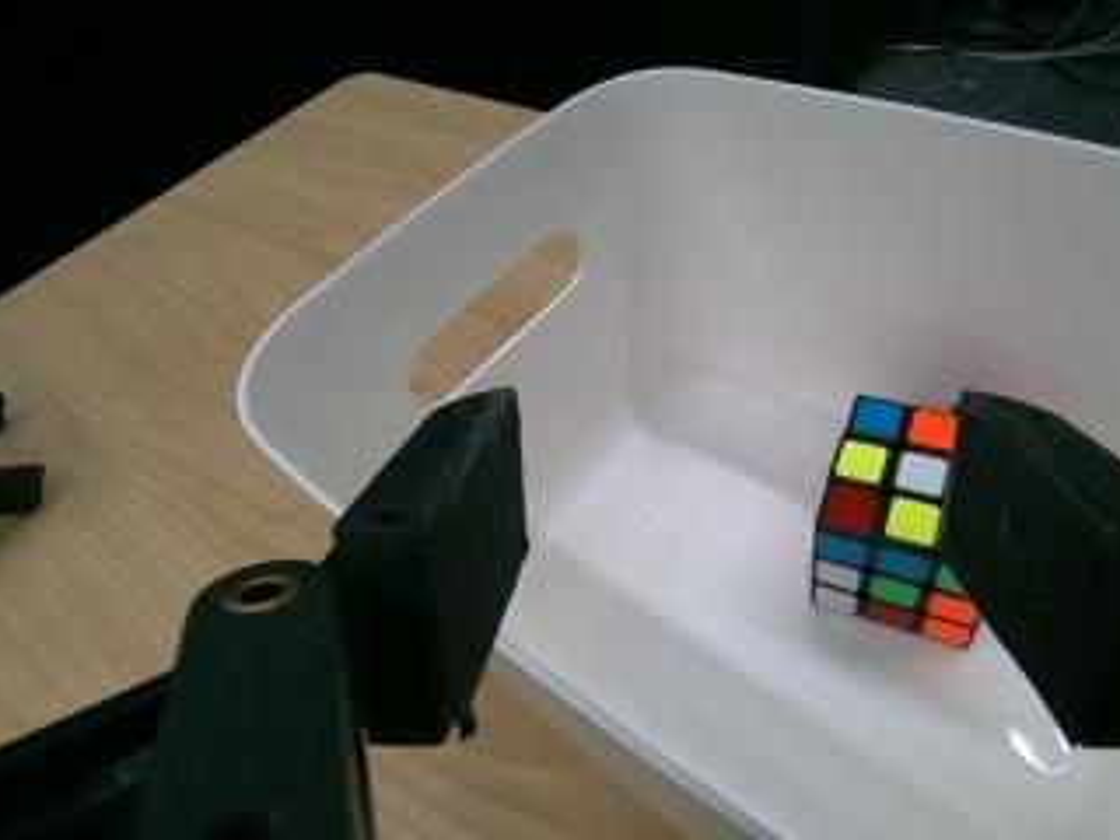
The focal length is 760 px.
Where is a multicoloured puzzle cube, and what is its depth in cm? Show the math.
Location: (883, 582)
Endpoints: (886, 623), (931, 411)
Size in the image = √((931 − 886)² + (623 − 411)²) = 217 px
True size ≈ 7.5 cm
Depth = focal length × true size / size in the image = 760 × 7.5 / 217 = 26.3 cm
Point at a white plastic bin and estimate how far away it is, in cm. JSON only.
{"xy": [848, 246], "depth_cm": 26.4}
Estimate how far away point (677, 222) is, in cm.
29.6
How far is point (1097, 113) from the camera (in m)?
1.562
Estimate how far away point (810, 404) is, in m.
0.327
